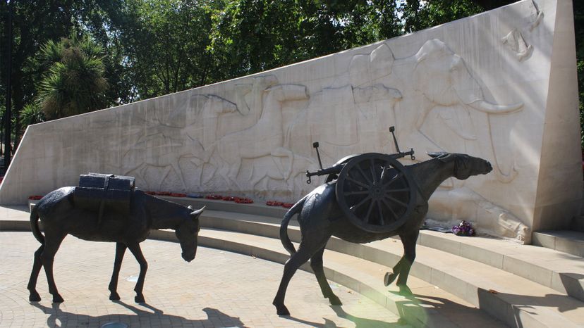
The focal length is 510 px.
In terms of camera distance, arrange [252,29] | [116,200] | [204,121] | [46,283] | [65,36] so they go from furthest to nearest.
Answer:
[65,36] → [252,29] → [204,121] → [46,283] → [116,200]

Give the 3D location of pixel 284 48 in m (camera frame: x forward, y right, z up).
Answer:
(21.64, -0.31, 4.90)

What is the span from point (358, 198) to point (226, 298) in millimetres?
2649

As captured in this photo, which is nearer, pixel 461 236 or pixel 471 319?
pixel 471 319

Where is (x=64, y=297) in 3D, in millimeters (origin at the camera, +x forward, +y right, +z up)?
(7258, -3238, -1903)

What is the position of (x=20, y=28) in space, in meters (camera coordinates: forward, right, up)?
(31.61, -16.86, 8.42)

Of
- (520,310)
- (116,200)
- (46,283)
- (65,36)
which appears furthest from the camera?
(65,36)

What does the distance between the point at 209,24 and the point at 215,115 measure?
700 inches

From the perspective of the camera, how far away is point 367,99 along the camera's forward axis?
11336 mm

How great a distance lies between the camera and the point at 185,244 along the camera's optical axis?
6914 mm

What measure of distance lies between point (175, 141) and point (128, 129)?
6.80 ft

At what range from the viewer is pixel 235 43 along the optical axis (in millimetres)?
19469

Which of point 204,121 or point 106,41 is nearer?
point 204,121

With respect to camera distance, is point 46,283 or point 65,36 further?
point 65,36

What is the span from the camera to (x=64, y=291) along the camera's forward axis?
298 inches

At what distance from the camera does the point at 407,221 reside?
6.37 meters

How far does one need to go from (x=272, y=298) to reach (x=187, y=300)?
3.99 feet

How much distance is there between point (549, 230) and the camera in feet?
27.8

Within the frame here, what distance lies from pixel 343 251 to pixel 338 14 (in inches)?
490

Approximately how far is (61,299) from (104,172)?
1110 centimetres

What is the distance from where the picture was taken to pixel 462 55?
952cm

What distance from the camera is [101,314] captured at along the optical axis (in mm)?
6539

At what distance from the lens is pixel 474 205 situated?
30.5 feet
